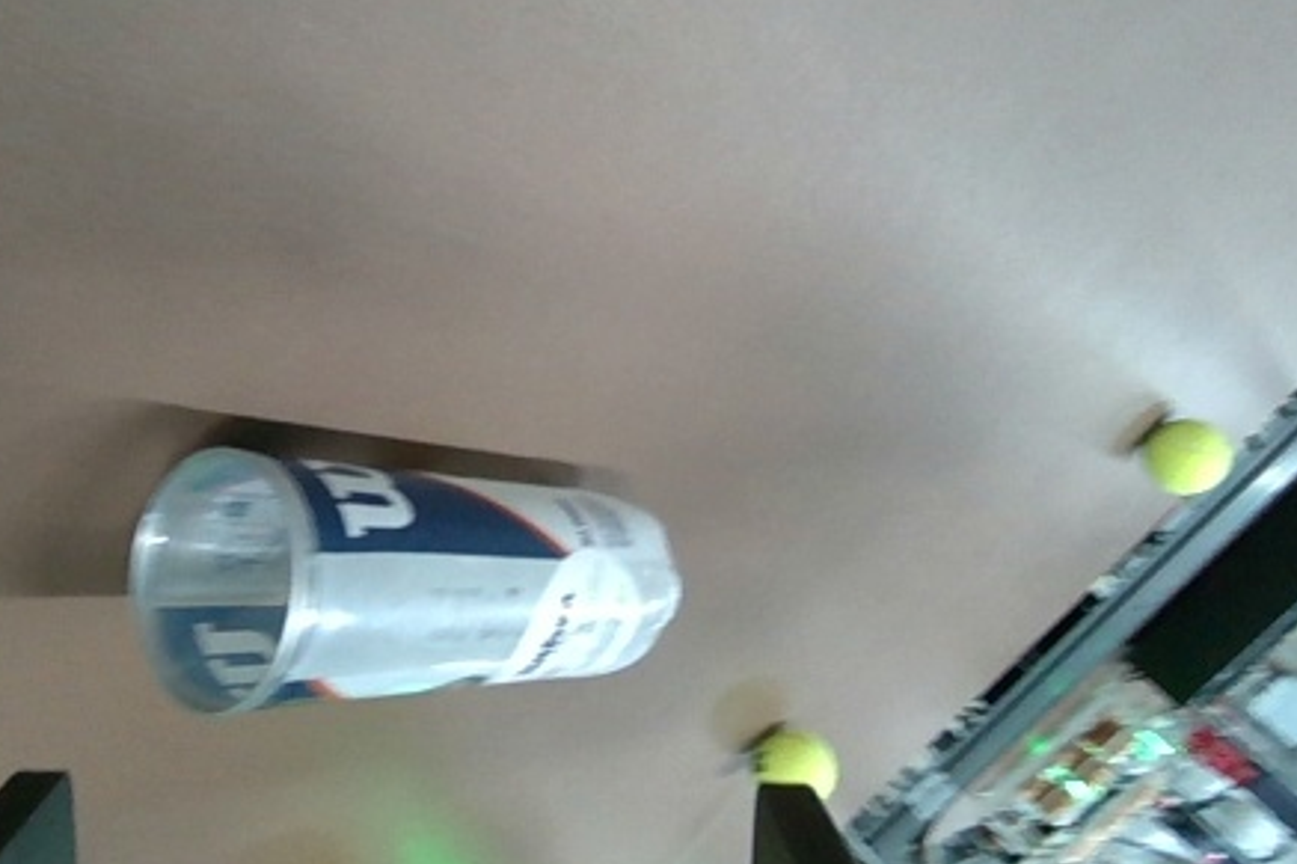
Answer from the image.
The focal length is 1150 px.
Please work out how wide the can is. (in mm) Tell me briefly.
The can: about 69 mm.
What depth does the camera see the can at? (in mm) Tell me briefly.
Depth: 312 mm.
